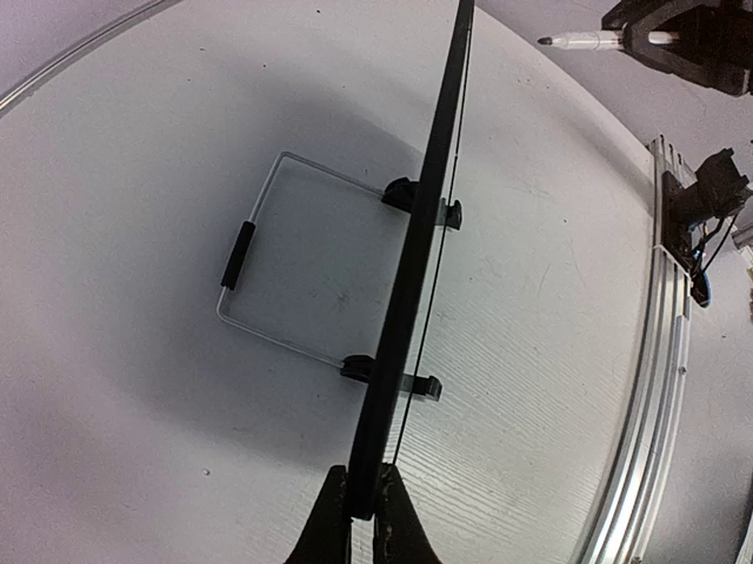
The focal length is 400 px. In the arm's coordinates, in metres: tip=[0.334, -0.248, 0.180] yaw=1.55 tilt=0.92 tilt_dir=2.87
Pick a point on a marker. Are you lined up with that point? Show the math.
Marker: at (577, 40)
Spot straight below the gripper: (288, 458)
Offset right in the picture ≈ 0.083 m
Offset up in the picture ≈ 0.161 m
Picture right, in the arm's axes = (cos(yaw), sin(yaw)) = (cos(1.55), sin(1.55)) = (0.021, 1.000)
Picture up, in the arm's axes = (-sin(yaw), cos(yaw)) = (-1.000, 0.021)
Move = offset right * picture right + offset up * picture up = 0.083 * (0.021, 1.000) + 0.161 * (-1.000, 0.021) = (-0.159, 0.086) m
Goal = tip + move = (0.334, -0.248) + (-0.159, 0.086) = (0.175, -0.162) m
Length of the move = sqrt((-0.159)^2 + 0.086^2) = 0.181 m
Lined up (within 0.02 m)? 0.181 >= 0.02, so no
